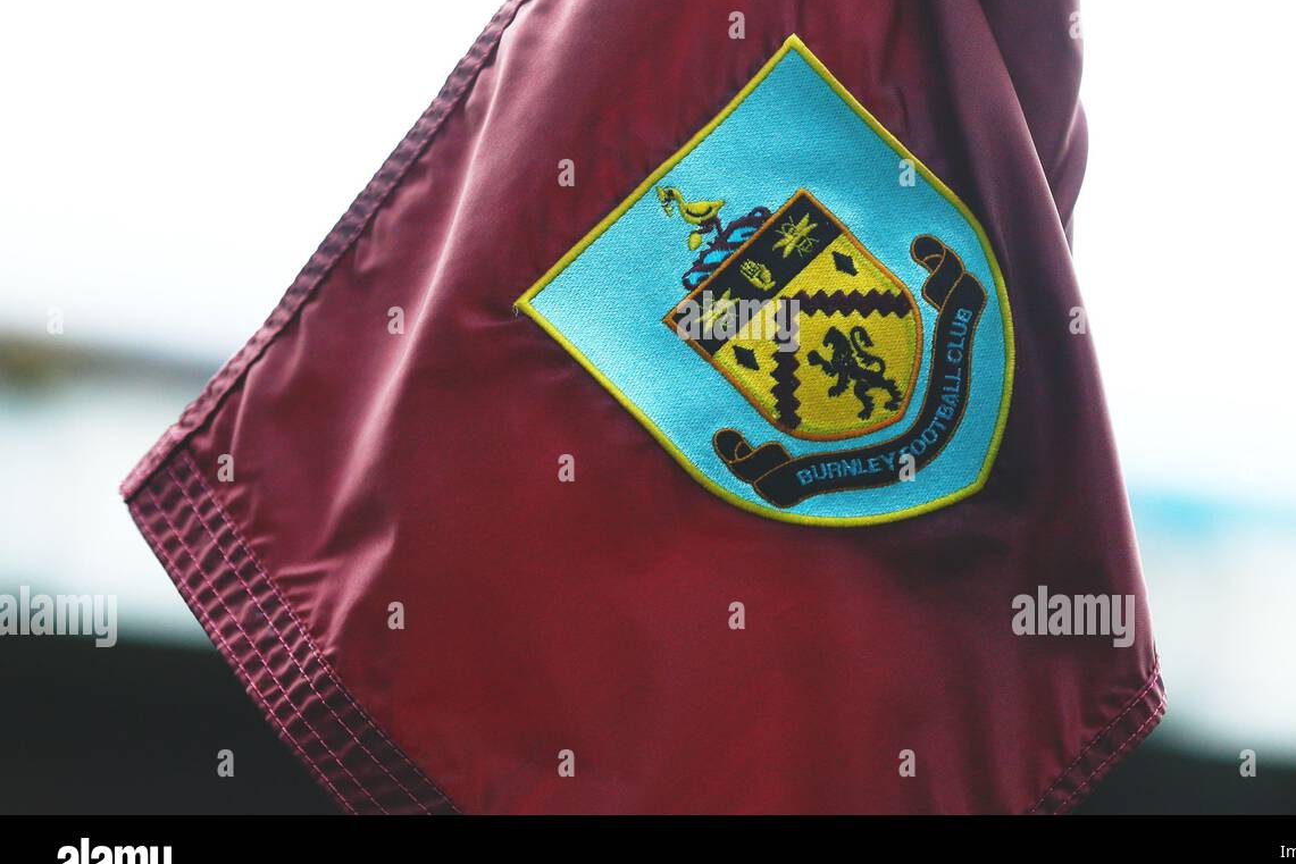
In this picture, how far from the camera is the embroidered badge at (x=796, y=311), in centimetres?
Approx. 39.1 cm
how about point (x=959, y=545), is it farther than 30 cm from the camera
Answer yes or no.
Yes
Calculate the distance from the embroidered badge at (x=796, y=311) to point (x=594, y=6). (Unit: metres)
Approx. 0.088 m
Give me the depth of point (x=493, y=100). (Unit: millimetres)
Approx. 386 mm
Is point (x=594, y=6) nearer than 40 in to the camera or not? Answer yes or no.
Yes
